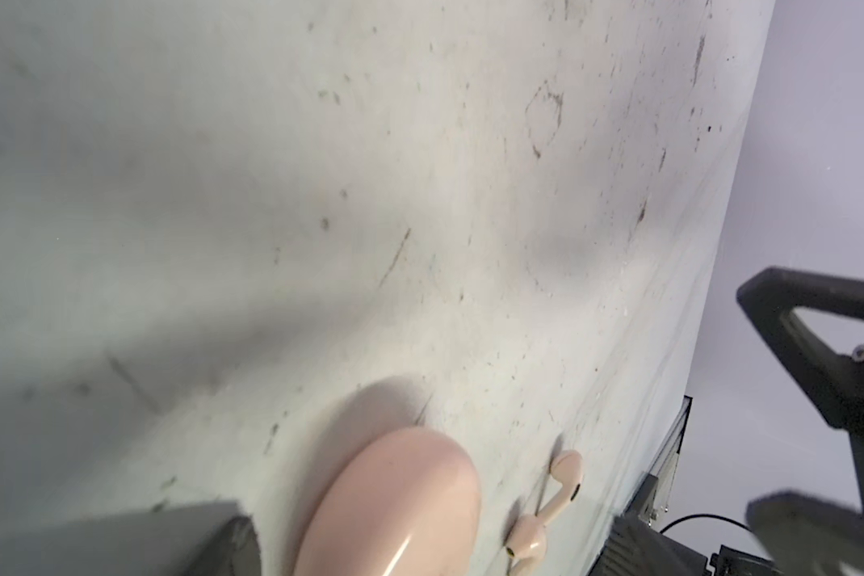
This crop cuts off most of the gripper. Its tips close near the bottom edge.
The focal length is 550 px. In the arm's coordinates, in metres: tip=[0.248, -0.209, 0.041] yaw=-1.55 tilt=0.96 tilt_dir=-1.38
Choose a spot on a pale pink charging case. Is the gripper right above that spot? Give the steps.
Pale pink charging case: at (387, 544)
Where the gripper would land: (341, 498)
Error right in the picture ≈ 0.002 m
Error up in the picture ≈ -0.007 m
Picture right, in the arm's axes = (cos(yaw), sin(yaw)) = (cos(-1.55), sin(-1.55)) = (0.021, -1.000)
Picture up, in the arm's axes = (-sin(yaw), cos(yaw)) = (1.000, 0.021)
Move = error right · picture right + error up · picture up = 0.002 · (0.021, -1.000) + (-0.007) · (1.000, 0.021) = (-0.007, -0.002) m
New position = tip + move = (0.248, -0.209) + (-0.007, -0.002) = (0.241, -0.211) m
Length of the move = √((-0.007)² + (-0.002)²) = 0.007 m
Lined up (within 0.02 m)? 0.007 < 0.02, so yes
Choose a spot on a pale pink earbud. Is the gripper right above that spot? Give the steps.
Pale pink earbud: at (527, 538)
Where the gripper would land: (341, 498)
Error right in the picture ≈ 0.094 m
Error up in the picture ≈ -0.089 m
Picture right, in the arm's axes = (cos(yaw), sin(yaw)) = (cos(-1.55), sin(-1.55)) = (0.021, -1.000)
Picture up, in the arm's axes = (-sin(yaw), cos(yaw)) = (1.000, 0.021)
Move = error right · picture right + error up · picture up = 0.094 · (0.021, -1.000) + (-0.089) · (1.000, 0.021) = (-0.087, -0.096) m
New position = tip + move = (0.248, -0.209) + (-0.087, -0.096) = (0.161, -0.305) m
Length of the move = √((-0.087)² + (-0.096)²) = 0.130 m
Lined up (within 0.02 m)? 0.130 ≥ 0.02, so no
